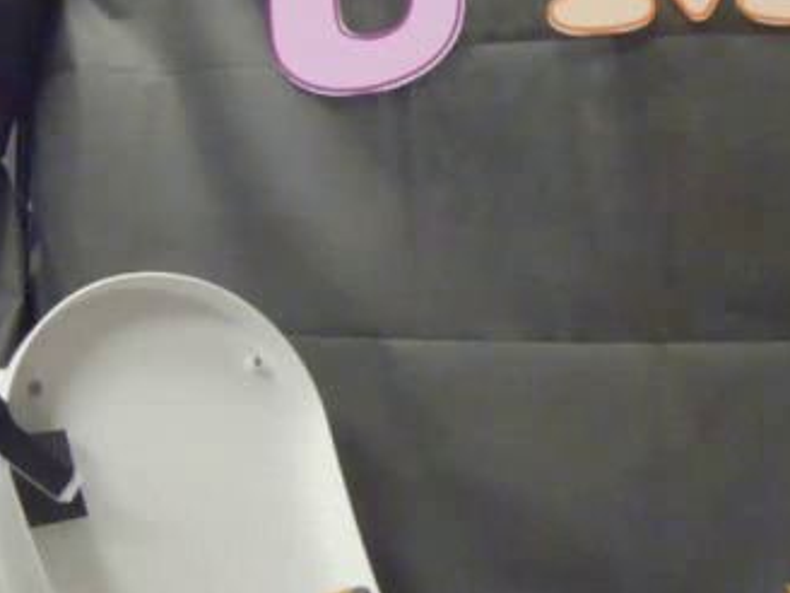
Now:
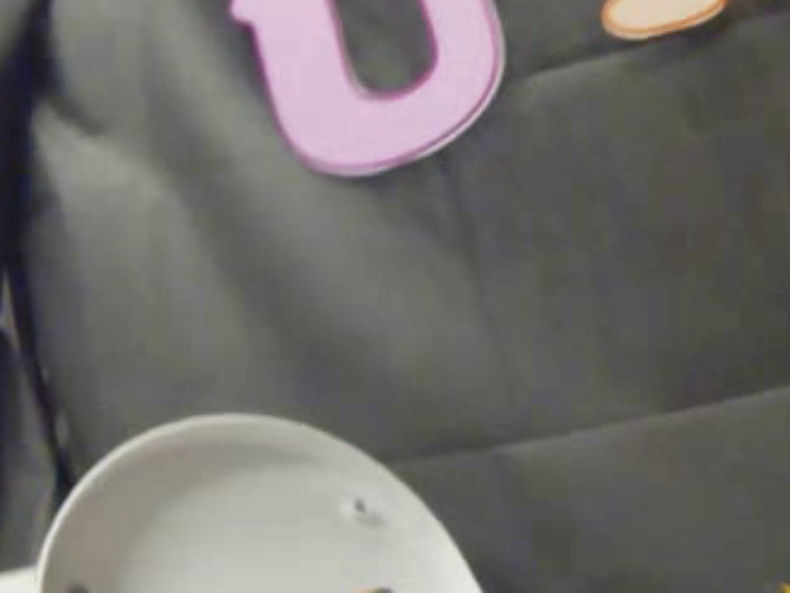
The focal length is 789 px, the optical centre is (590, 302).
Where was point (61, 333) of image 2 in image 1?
[53, 179]
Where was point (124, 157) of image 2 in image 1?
[137, 42]
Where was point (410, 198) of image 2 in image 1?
[363, 124]
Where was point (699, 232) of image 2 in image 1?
[583, 202]
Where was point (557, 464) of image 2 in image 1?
[424, 365]
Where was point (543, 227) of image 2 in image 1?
[460, 173]
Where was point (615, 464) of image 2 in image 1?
[469, 374]
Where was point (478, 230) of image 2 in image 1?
[413, 161]
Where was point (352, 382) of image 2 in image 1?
[281, 268]
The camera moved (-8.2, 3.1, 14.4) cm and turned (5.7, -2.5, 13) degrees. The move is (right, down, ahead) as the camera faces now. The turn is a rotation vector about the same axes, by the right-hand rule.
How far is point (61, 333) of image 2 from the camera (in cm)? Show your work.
In image 1: (53, 179)
Lens distortion: too large to triangulate
Estimated depth ≈ 71.7 cm
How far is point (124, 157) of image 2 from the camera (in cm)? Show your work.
In image 1: (137, 42)
Lens distortion: too large to triangulate
Estimated depth ≈ 74.9 cm
